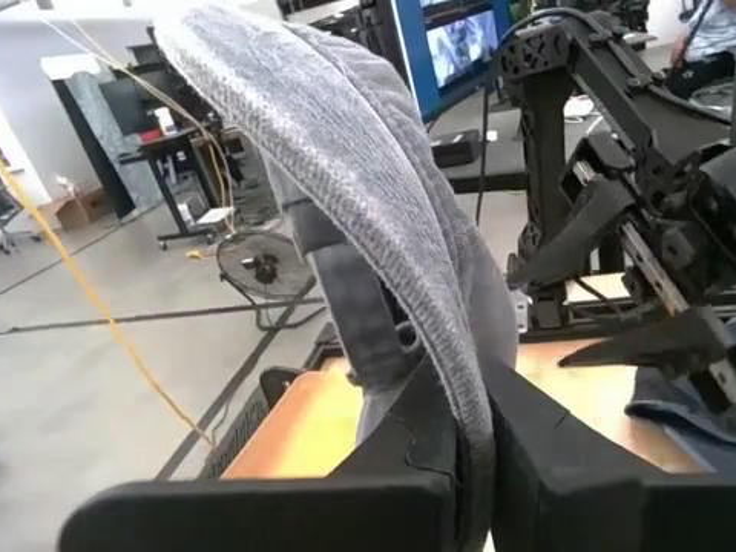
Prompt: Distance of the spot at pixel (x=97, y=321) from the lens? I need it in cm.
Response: Close to 368.9 cm.

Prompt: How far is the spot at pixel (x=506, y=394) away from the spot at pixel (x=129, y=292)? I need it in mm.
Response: I get 4460 mm.

